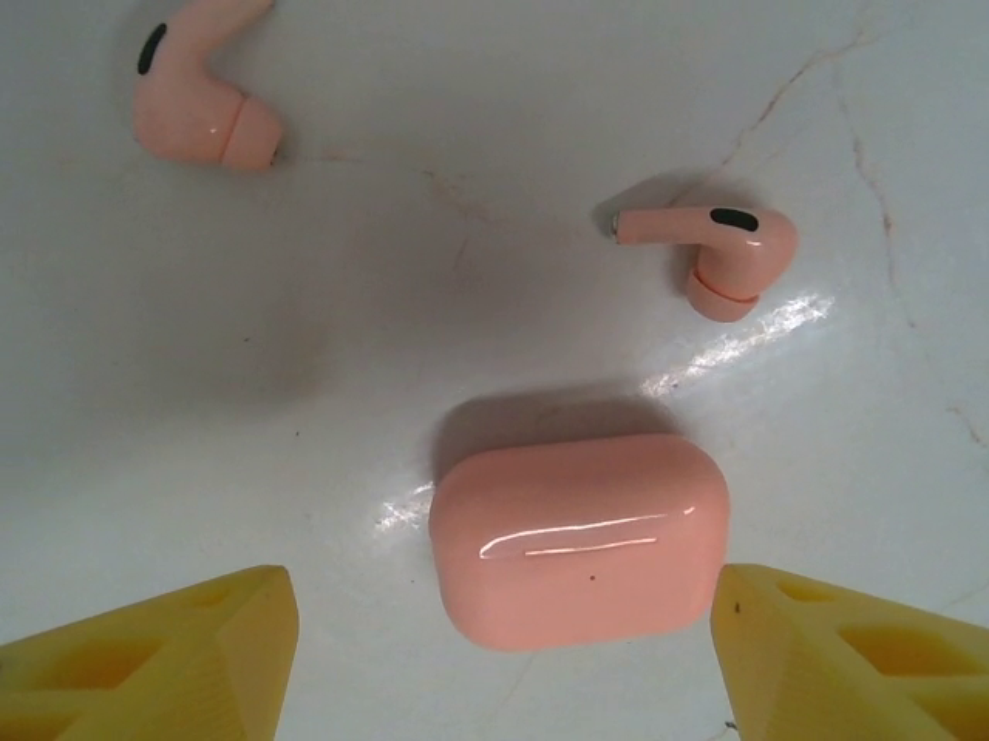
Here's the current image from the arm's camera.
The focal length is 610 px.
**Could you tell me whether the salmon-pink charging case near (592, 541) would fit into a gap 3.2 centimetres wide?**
nope

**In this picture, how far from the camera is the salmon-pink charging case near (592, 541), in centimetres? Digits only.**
11.4

